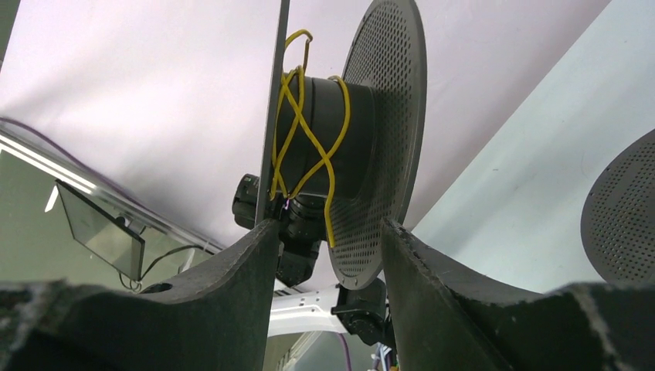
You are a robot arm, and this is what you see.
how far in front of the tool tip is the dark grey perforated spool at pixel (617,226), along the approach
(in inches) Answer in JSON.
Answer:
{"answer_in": 3.1}
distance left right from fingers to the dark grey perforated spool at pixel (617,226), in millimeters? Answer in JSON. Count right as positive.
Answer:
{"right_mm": 260}
